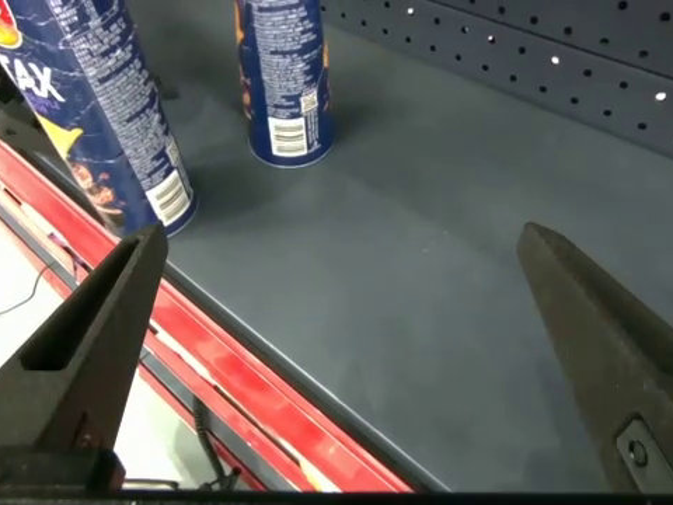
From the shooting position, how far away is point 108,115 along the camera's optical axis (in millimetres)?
217

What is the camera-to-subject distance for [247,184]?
324 mm

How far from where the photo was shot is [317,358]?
24.6 centimetres

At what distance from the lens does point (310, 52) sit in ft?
0.849

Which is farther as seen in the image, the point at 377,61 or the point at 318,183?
the point at 377,61

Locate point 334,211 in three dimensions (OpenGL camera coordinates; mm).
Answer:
(-2, 28, -309)

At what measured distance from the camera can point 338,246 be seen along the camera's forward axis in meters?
0.292

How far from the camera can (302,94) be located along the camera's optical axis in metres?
0.278

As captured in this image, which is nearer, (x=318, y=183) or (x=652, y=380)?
(x=652, y=380)

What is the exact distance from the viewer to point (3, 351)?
4.019ft

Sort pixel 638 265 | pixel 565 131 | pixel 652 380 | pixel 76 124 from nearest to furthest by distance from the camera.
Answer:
pixel 652 380, pixel 76 124, pixel 638 265, pixel 565 131

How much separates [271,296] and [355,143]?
0.144m

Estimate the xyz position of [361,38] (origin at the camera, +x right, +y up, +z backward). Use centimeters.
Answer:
(2.2, 20.2, -43.6)

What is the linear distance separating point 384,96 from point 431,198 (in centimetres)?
11.6

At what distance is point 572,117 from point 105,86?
1.080 ft

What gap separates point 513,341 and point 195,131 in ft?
0.898

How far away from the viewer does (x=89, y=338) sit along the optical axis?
0.078 meters

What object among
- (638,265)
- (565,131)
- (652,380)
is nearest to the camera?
(652,380)

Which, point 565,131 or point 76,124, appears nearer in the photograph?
point 76,124

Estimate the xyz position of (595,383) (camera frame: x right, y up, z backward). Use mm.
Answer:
(50, -25, -93)

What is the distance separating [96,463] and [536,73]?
389 mm

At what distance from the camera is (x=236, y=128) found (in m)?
0.362

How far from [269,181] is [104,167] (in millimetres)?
116
